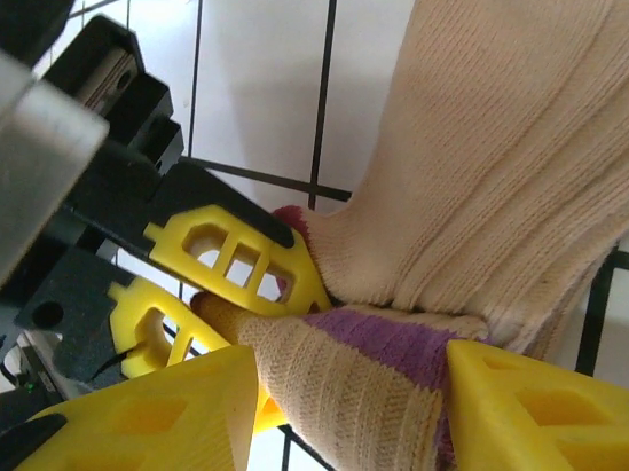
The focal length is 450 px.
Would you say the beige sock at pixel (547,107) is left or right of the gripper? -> right
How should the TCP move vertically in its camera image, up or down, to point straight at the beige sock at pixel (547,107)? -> up
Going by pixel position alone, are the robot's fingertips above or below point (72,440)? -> above
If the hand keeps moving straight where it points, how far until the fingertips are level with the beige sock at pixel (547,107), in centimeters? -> about 2.6 cm
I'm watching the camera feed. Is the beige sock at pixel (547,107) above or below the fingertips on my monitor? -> above
